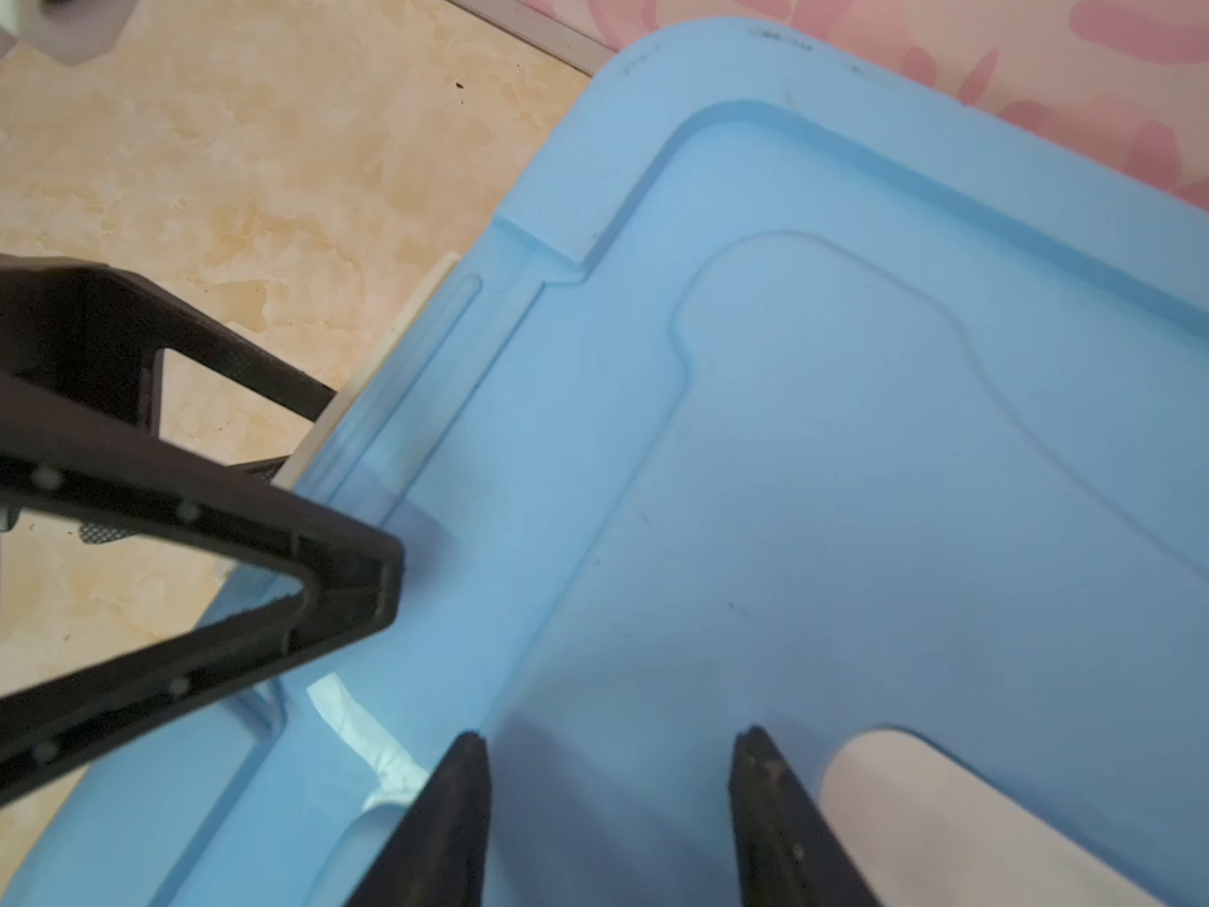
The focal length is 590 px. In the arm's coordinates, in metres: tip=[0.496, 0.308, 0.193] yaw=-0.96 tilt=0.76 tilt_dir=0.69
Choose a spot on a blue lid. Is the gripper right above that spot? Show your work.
Blue lid: pixel (852, 423)
Where the gripper would land: (600, 760)
Offset right in the image ≈ 0.047 m
Offset up in the image ≈ 0.053 m
Image right, in the arm's axes = (cos(yaw), sin(yaw)) = (cos(-0.96), sin(-0.96)) = (0.574, -0.819)
Image up, in the arm's axes = (-sin(yaw), cos(yaw)) = (0.819, 0.574)
Move = offset right × image right + offset up × image up = 0.047 × (0.574, -0.819) + 0.053 × (0.819, 0.574) = (0.070, -0.008) m
Goal = tip + move = (0.496, 0.308) + (0.070, -0.008) = (0.566, 0.300) m
Length of the move = √(0.070² + (-0.008)²) = 0.070 m
Lined up (within 0.02 m)? 0.070 ≥ 0.02, so no
